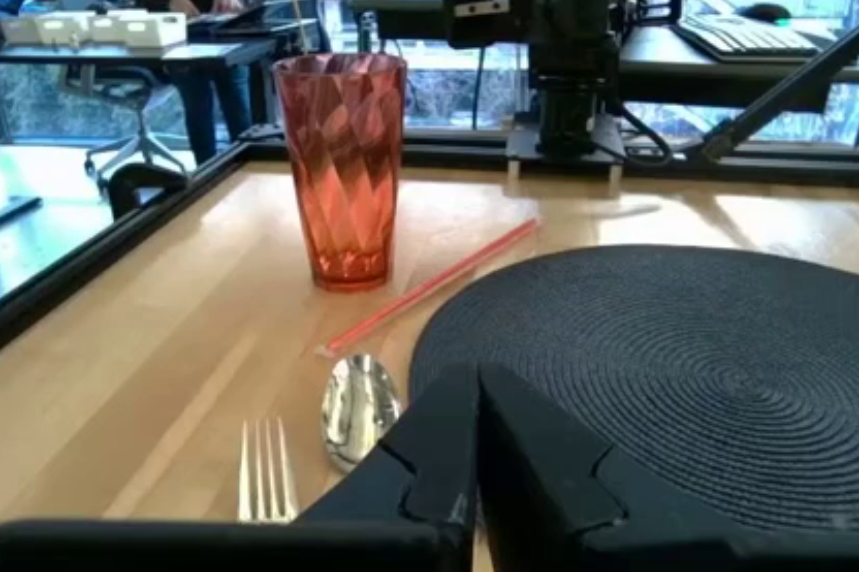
Poking the red straw so it drifts toward the cup: right or left side, as the camera sees it?
right
Suppose a detector swapped the horizontal pixel positions of the red straw and the cup, with x growing rightward. Would the x-value it gives the cup be too large or too small?
too large
